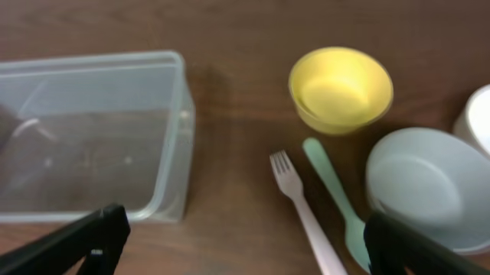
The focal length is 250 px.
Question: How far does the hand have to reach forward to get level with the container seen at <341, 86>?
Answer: 283 mm.

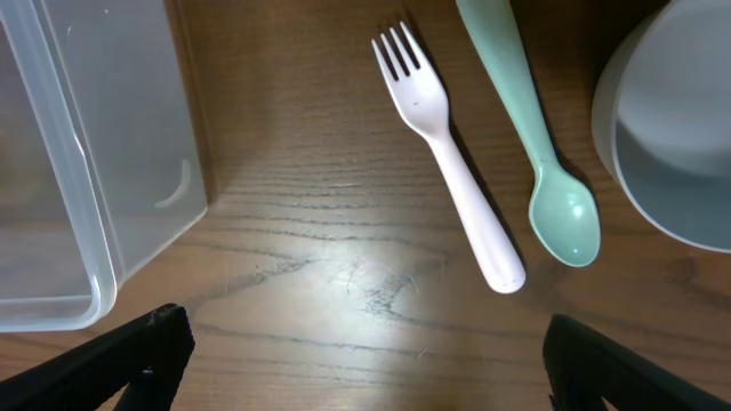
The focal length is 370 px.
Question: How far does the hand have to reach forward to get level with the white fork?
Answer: 125 mm.

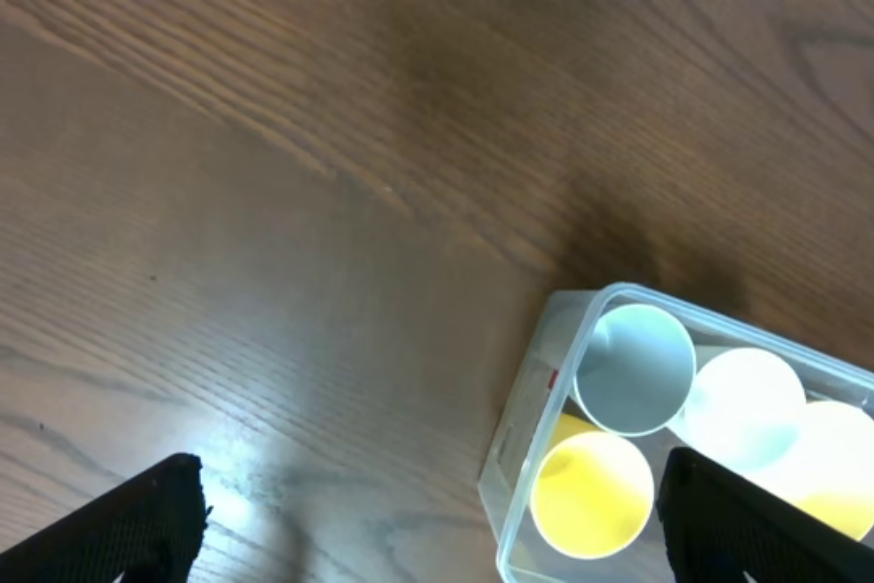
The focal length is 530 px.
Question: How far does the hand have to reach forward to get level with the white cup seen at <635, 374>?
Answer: 222 mm.

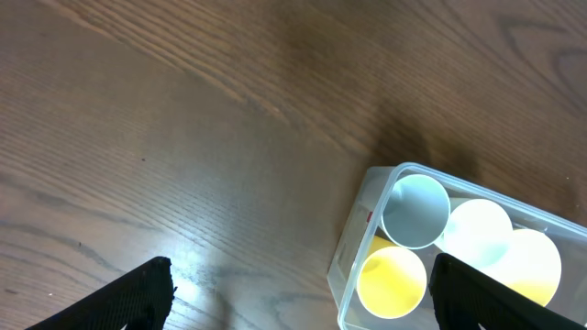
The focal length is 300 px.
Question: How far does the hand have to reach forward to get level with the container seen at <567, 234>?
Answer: 193 mm.

